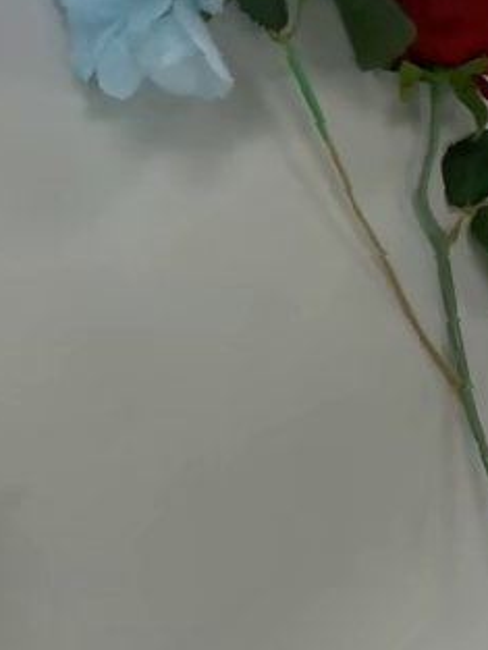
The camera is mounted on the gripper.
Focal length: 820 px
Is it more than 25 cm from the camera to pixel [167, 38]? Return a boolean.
True
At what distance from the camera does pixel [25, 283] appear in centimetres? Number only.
32.0
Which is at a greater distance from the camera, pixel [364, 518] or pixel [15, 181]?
pixel [364, 518]
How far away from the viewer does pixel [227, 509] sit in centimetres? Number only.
34.4
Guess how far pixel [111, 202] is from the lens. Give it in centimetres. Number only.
34.7
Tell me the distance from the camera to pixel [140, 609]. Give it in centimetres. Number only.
31.5
